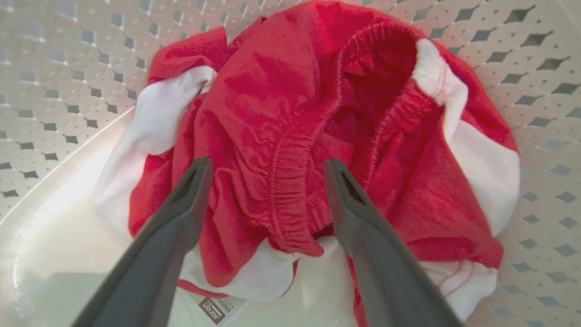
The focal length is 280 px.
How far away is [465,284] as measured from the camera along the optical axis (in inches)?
5.28

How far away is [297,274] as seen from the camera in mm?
179

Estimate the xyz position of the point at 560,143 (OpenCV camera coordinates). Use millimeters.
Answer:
(124, -9, 135)

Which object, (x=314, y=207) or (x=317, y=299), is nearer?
(x=314, y=207)

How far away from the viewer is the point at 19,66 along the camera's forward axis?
78 mm

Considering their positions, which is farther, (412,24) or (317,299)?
(317,299)

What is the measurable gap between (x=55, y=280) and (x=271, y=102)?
14.6cm

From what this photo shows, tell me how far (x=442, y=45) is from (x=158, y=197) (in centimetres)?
15.9

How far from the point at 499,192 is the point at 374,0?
111mm

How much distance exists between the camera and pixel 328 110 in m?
0.132

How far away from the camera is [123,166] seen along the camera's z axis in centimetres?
13.2

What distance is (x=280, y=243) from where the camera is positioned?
0.128 meters

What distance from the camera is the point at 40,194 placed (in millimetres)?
126

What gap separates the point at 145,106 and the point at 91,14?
4.9 centimetres

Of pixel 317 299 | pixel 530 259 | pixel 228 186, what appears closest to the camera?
pixel 228 186

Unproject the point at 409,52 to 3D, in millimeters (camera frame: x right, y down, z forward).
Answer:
(58, -54, 140)

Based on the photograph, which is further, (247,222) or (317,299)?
(317,299)

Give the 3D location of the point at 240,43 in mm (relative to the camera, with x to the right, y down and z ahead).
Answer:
(-26, -64, 144)

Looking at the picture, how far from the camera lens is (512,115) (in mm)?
145

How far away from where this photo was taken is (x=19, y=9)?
0.217ft

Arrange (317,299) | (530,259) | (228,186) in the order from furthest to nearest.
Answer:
(317,299) > (530,259) > (228,186)

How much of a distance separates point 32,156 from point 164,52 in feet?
0.253

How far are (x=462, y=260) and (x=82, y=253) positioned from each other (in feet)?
0.629
